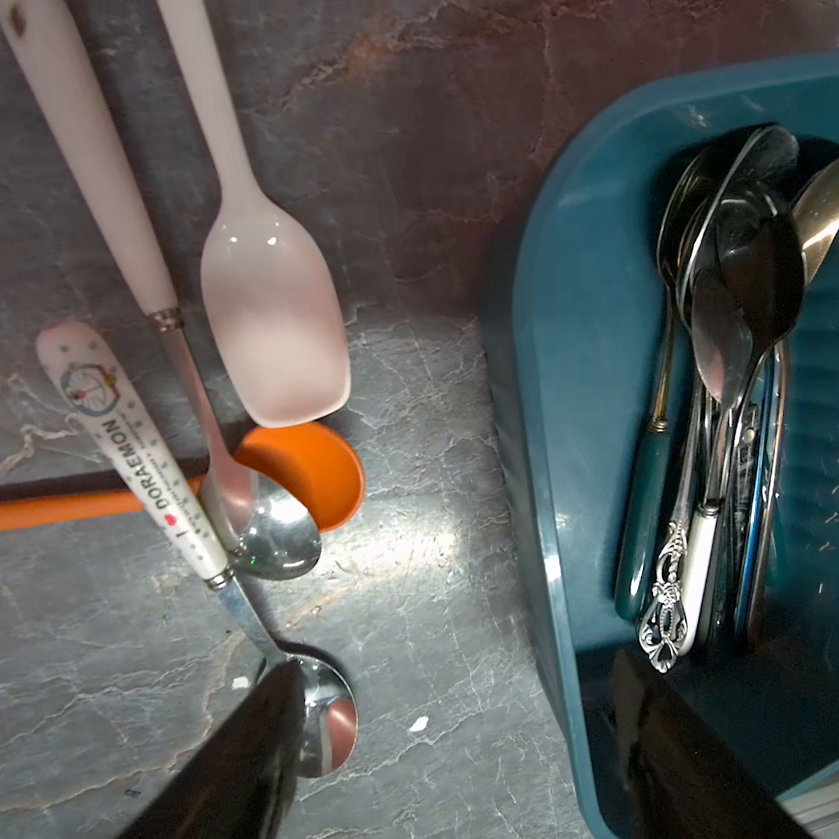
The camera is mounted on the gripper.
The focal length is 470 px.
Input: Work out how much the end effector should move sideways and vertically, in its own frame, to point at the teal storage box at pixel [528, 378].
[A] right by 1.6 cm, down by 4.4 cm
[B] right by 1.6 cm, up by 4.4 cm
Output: [B]
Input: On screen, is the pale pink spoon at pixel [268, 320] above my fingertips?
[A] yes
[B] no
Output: [A]
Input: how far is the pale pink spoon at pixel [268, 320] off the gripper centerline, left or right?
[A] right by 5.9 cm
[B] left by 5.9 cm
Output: [B]
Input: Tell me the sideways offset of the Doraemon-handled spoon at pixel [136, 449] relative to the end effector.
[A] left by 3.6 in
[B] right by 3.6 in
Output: [A]
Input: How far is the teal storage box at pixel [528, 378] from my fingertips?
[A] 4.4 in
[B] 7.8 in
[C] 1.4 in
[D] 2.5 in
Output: [D]
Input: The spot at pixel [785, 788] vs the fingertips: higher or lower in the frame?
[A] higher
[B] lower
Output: [B]
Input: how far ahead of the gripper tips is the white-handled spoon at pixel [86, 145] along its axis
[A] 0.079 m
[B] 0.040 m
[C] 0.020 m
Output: [A]
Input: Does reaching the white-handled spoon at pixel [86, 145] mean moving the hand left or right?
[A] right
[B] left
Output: [B]
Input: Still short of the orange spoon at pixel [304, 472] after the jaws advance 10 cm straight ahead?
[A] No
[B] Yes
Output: [A]
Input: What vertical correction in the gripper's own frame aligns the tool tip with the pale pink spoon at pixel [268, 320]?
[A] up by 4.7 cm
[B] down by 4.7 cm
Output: [A]
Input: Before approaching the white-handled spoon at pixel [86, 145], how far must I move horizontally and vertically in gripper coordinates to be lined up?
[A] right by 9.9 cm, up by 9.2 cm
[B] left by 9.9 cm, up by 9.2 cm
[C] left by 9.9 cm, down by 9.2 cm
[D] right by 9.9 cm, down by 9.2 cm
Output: [B]
